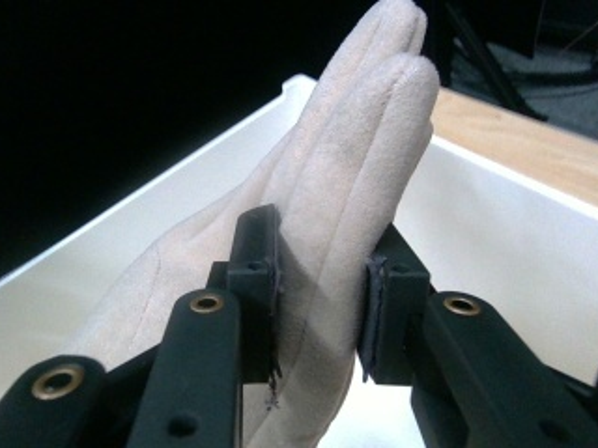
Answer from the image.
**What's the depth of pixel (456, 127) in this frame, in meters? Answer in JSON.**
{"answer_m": 0.401}

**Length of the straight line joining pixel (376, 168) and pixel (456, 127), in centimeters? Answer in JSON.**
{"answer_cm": 35.4}

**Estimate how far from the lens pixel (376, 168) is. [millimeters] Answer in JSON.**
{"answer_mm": 84}

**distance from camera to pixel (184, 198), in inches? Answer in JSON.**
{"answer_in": 9.4}

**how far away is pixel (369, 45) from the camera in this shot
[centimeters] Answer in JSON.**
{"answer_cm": 9.3}

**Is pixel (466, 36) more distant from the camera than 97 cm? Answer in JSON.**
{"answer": true}

